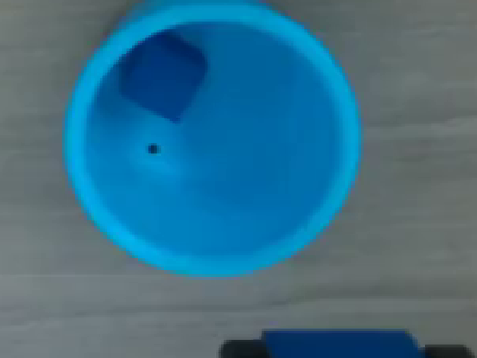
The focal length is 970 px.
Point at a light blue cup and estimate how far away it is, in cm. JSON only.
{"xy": [220, 190], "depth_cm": 39.0}
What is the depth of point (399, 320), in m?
0.43
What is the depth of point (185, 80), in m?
0.36
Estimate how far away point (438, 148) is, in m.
0.41
